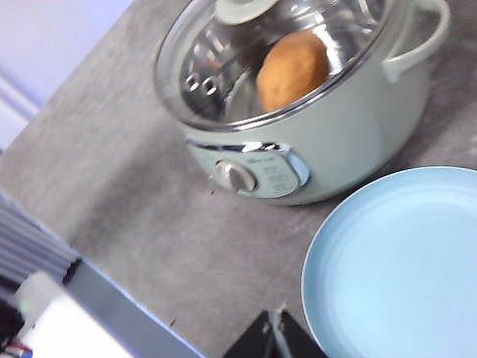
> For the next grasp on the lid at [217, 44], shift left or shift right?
left
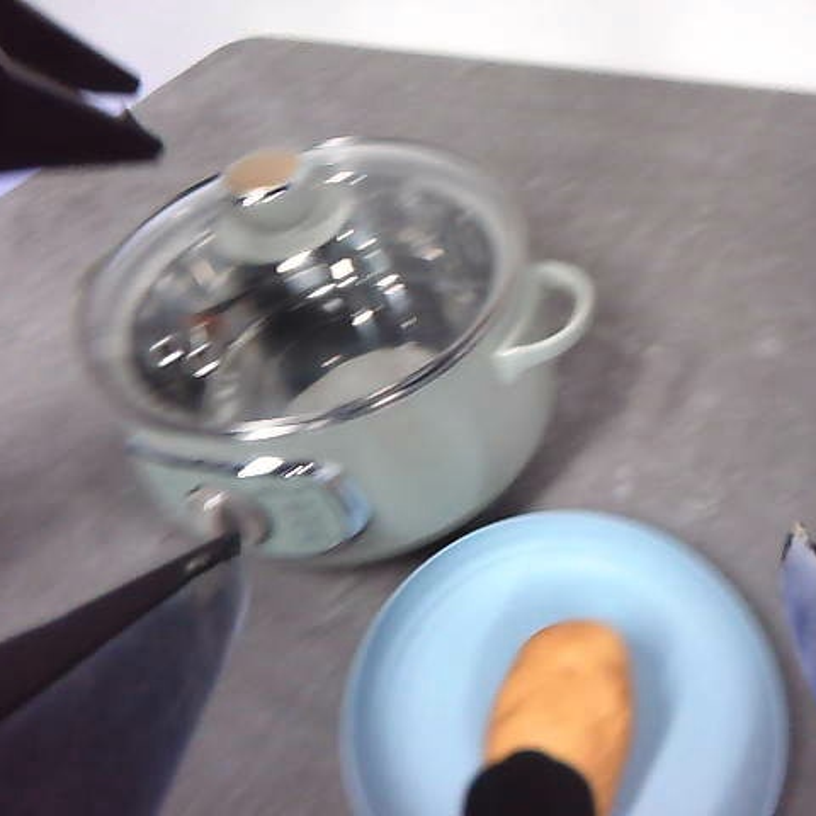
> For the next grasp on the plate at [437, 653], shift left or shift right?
left
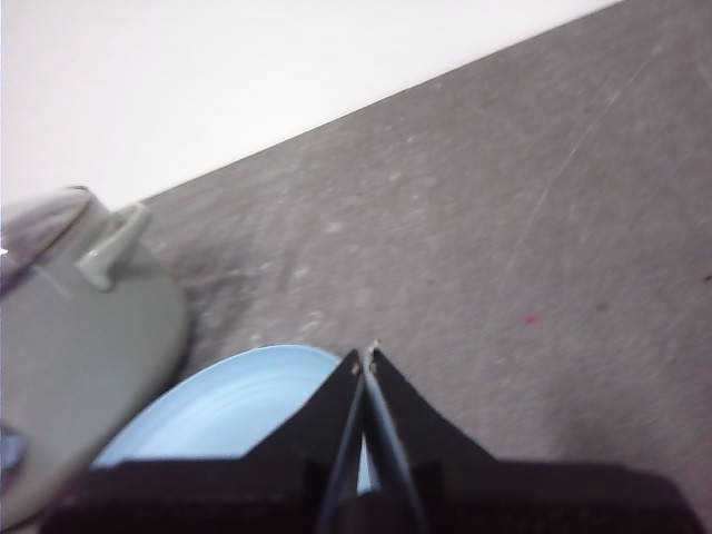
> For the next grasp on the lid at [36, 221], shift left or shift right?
left
